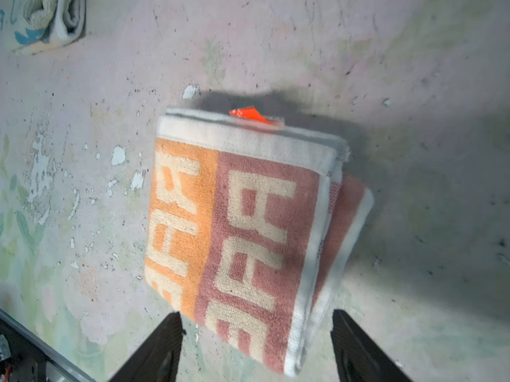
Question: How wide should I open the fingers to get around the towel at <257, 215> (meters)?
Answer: approx. 0.138 meters

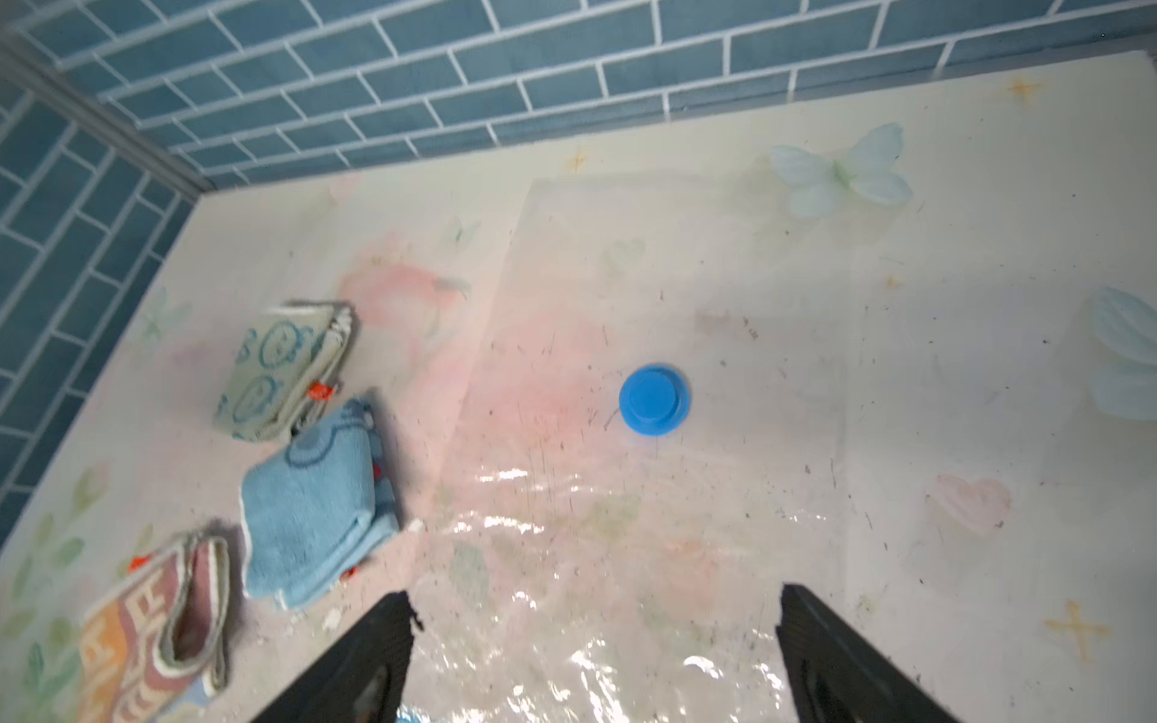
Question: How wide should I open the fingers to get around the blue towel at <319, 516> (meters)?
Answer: approx. 0.139 meters

